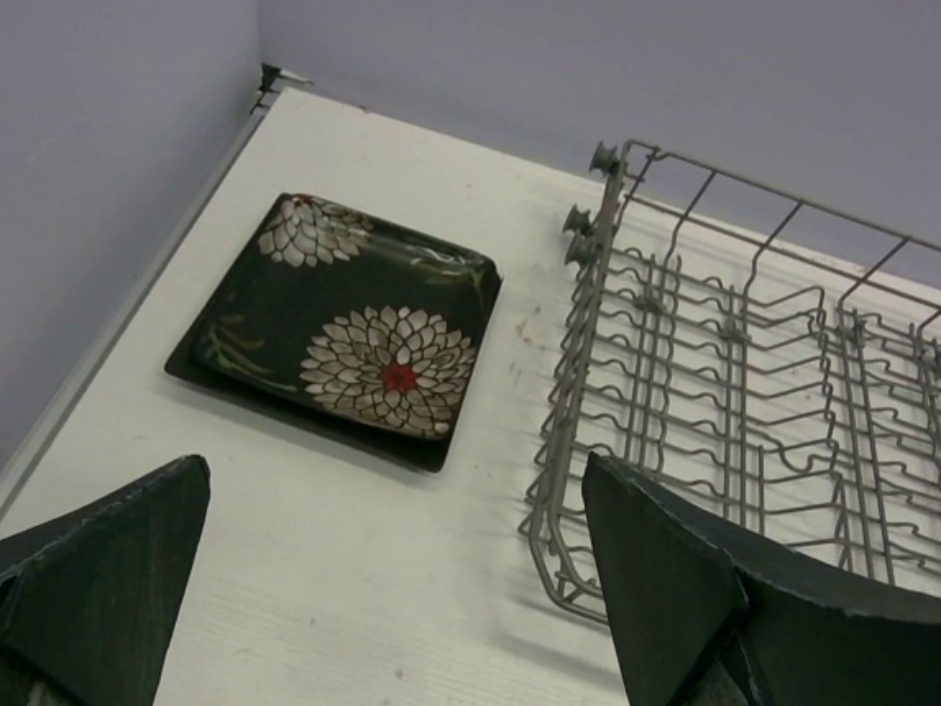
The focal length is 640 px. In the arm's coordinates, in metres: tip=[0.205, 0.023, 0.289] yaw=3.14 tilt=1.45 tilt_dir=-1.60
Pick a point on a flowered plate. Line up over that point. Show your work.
Flowered plate: pixel (344, 322)
Where the gripper would land: (329, 703)
Offset right in the image ≈ -0.009 m, ignoring height (the point only appears right of the landing spot because of the viewpoint)
Offset up in the image ≈ 0.266 m
Image right, in the arm's axes = (cos(yaw), sin(yaw)) = (cos(3.14), sin(3.14)) = (-1.000, 0.002)
Image up, in the arm's axes = (-sin(yaw), cos(yaw)) = (-0.002, -1.000)
Move = offset right × image right + offset up × image up = -0.009 × (-1.000, 0.002) + 0.266 × (-0.002, -1.000) = (0.008, -0.266) m
Target = tip + move = (0.205, 0.023) + (0.008, -0.266) = (0.213, -0.243) m
Distance to move = √(0.008² + (-0.266)²) = 0.266 m
Lined up already (within 0.02 m)? 0.266 ≥ 0.02, so no
